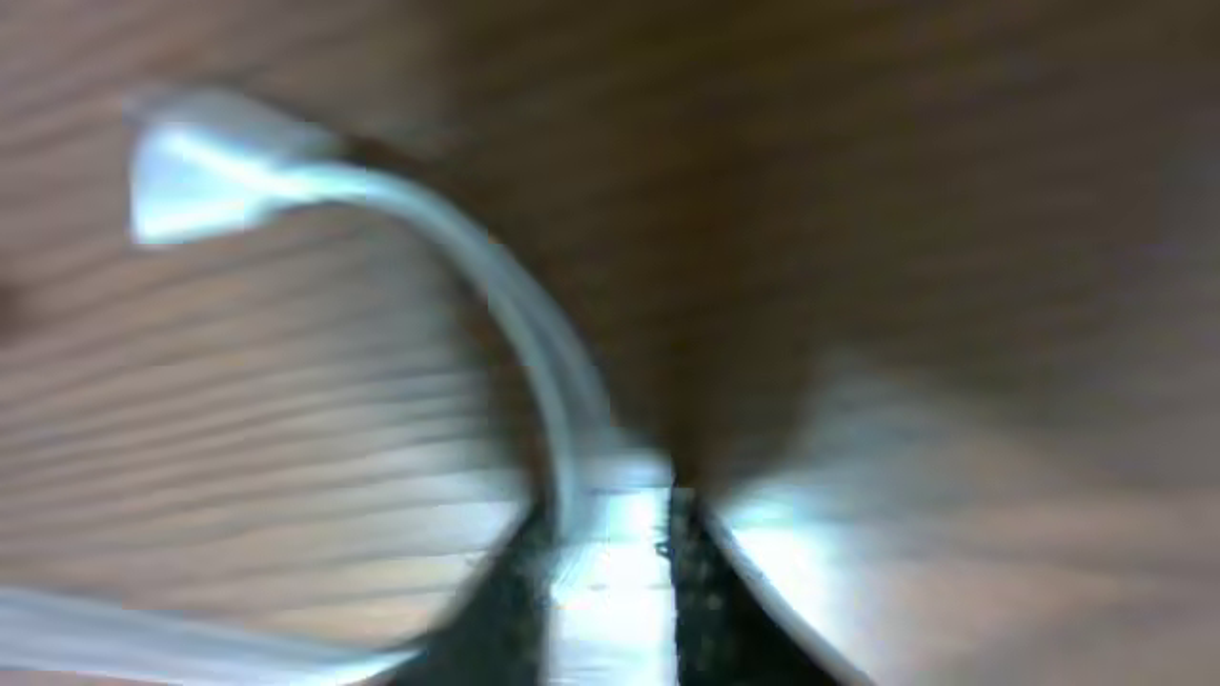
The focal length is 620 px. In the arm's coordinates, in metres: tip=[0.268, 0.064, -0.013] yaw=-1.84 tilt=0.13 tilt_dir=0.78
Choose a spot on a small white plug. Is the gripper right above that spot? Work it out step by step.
Small white plug: at (191, 162)
Spot straight below the gripper: (604, 560)
Gap right in the image ≈ -0.053 m
Gap up in the image ≈ 0.059 m
Image right, in the arm's axes = (cos(yaw), sin(yaw)) = (cos(-1.84), sin(-1.84)) = (-0.266, -0.964)
Image up, in the arm's axes = (-sin(yaw), cos(yaw)) = (0.964, -0.266)
Move = gap right * image right + gap up * image up = -0.053 * (-0.266, -0.964) + 0.059 * (0.964, -0.266) = (0.071, 0.035) m
Goal = tip + move = (0.268, 0.064) + (0.071, 0.035) = (0.339, 0.099) m
Length of the move = sqrt(0.071^2 + 0.035^2) = 0.079 m
Lined up (within 0.02 m)? 0.079 >= 0.02, so no
